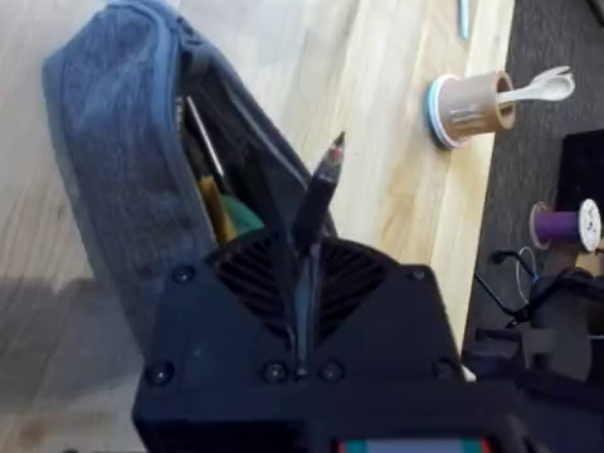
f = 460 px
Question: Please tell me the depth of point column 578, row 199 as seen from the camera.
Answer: 264.4cm

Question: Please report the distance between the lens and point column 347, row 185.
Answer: 39.8cm

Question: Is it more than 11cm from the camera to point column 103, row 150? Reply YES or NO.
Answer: YES

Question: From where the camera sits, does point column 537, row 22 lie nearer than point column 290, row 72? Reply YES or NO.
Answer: NO

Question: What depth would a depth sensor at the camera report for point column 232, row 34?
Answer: 32.6cm

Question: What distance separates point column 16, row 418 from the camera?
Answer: 22.8cm

